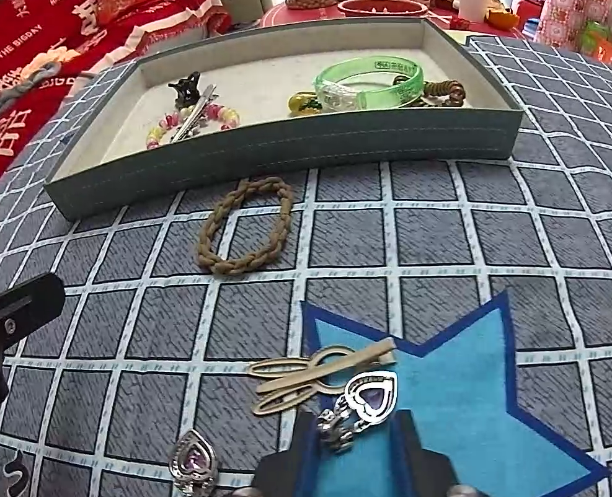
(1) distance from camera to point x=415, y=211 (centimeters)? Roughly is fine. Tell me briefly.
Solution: Along the camera's viewing axis, point x=415, y=211 is 18 cm out.
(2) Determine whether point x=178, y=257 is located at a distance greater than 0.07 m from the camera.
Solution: yes
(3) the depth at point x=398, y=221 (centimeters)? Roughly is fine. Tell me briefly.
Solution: Point x=398, y=221 sits 18 cm from the camera.
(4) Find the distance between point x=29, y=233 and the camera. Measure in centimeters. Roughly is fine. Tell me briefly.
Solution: The camera sees point x=29, y=233 at a depth of 23 cm.
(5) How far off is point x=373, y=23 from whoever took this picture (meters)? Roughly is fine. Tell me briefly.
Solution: The camera is separated from point x=373, y=23 by 0.33 m.
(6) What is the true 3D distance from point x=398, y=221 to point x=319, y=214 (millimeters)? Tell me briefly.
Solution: Going straight from point x=398, y=221 to point x=319, y=214 covers 39 mm.
